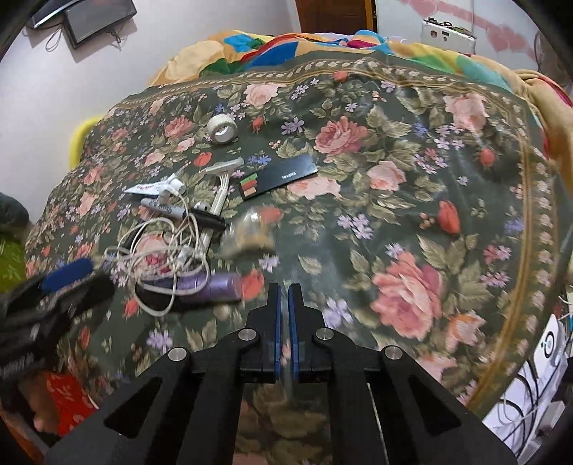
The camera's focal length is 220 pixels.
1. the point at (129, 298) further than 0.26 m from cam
no
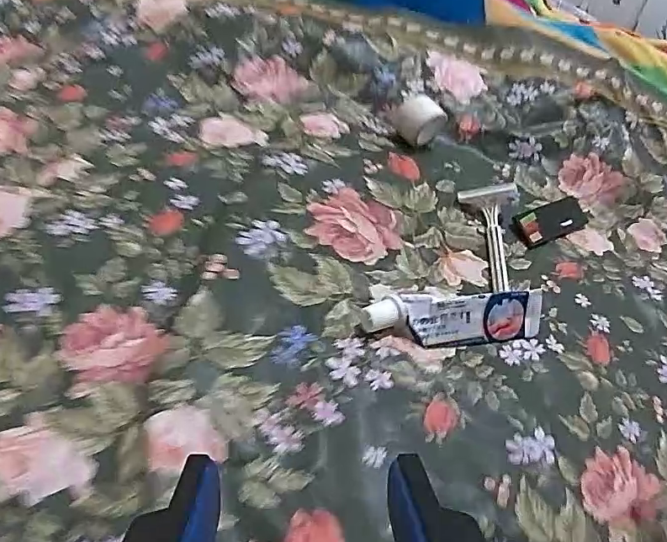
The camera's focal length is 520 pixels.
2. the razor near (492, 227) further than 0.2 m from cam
yes
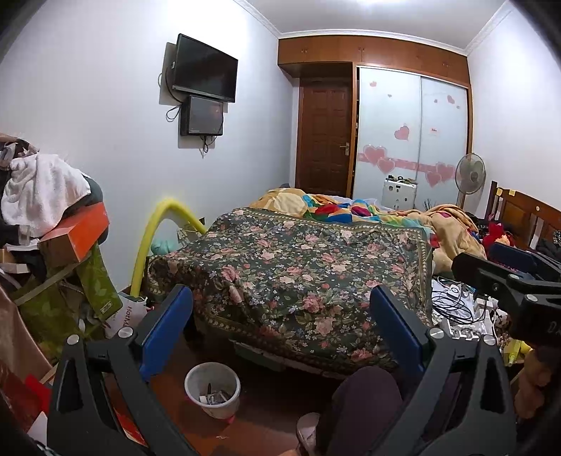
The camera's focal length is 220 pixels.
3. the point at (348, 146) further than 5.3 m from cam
no
